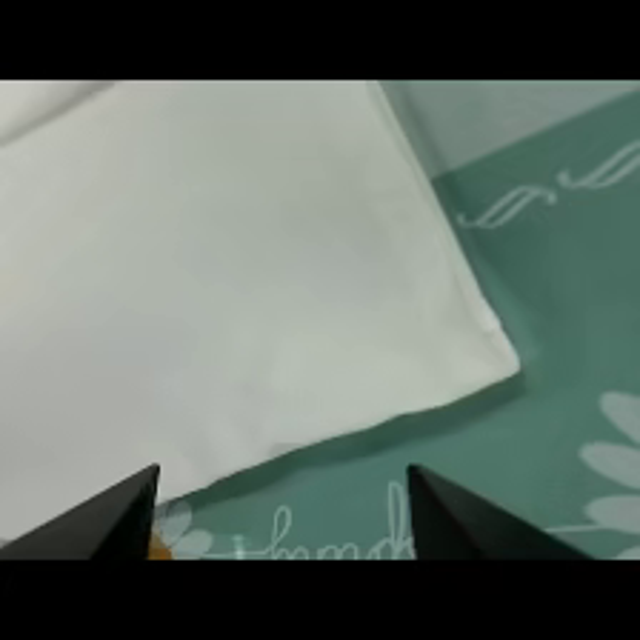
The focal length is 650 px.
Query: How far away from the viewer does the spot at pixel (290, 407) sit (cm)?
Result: 30.0 centimetres
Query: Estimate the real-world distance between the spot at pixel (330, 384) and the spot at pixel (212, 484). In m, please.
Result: 0.102 metres
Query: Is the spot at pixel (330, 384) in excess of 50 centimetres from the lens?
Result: no
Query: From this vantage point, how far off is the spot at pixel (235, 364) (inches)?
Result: 12.4 inches
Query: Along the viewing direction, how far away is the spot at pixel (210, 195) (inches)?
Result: 11.7 inches
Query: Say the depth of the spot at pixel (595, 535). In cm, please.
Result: 23.1 centimetres
